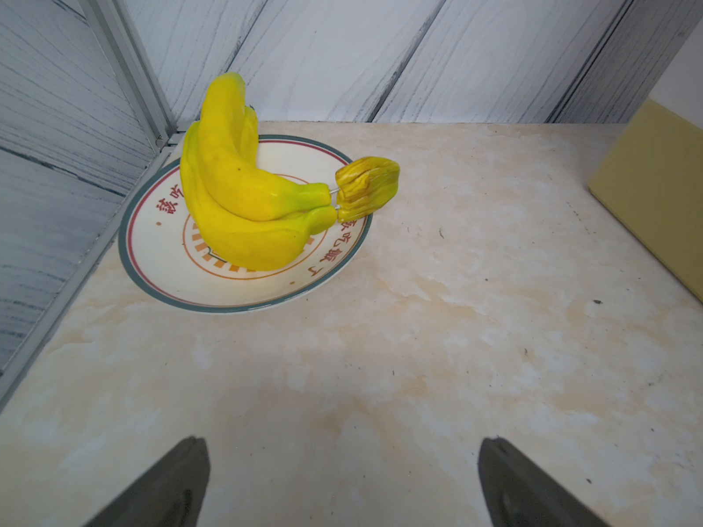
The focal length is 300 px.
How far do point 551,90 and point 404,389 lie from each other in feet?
1.269

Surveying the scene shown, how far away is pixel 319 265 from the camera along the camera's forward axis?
209mm

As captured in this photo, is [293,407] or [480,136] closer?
[293,407]

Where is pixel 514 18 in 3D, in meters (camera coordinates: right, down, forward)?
(0.165, -0.234, 0.325)

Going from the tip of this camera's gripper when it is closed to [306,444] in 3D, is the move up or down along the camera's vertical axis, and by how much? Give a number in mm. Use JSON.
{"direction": "down", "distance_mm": 36}

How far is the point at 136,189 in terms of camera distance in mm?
339

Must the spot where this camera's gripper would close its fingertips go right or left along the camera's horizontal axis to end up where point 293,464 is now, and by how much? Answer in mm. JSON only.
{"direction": "left", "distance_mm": 24}

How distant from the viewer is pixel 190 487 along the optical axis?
0.270 ft

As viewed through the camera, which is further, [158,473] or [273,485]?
[273,485]

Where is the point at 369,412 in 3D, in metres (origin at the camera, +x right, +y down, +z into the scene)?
(0.010, 0.079, 0.165)

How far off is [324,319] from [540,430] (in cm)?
13.6

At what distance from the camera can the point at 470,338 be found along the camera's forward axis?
0.197 m

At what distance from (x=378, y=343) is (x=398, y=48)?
0.307m

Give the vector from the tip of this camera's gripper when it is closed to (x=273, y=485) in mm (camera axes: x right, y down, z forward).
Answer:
(-33, 50, 48)

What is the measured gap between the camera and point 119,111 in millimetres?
332

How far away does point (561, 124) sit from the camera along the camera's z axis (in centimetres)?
37.7

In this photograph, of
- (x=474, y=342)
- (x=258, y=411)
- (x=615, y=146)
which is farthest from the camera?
(x=615, y=146)

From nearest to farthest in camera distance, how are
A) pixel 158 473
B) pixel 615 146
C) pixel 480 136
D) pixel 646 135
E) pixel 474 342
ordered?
pixel 158 473 < pixel 474 342 < pixel 646 135 < pixel 615 146 < pixel 480 136

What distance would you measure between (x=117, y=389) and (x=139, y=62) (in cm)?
34.2

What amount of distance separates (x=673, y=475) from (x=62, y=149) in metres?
0.496

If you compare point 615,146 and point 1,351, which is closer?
point 1,351

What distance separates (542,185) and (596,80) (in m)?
0.174

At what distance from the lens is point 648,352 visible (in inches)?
7.77

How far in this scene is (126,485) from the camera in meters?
0.136

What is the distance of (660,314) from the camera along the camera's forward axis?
21.6cm

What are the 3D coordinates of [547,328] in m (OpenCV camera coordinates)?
(0.130, 0.041, 0.204)

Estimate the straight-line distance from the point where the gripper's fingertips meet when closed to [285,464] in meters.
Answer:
0.075
